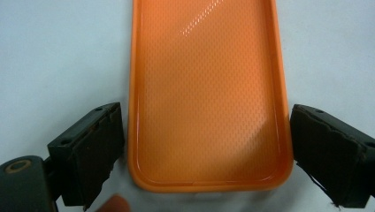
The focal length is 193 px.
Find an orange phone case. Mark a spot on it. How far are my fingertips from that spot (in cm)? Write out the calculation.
Where the fingertips would meet: pixel (204, 109), depth: about 11.2 cm
Orange phone case: pixel (211, 102), depth: about 9.3 cm
Ahead = object depth - fingertip depth = 9.3 - 11.2 = -1.9 cm
Right of the fingertips: about 0.1 cm
Down from the fingertips: about -0.4 cm
Distance = sqrt(ahead^2 + right^2 + down^2) = sqrt((-1.9)^2 + 0.1^2 + (-0.4)^2) = 1.9 cm
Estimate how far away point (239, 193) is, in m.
0.089
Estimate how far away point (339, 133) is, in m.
0.061
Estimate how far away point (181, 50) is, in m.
0.097
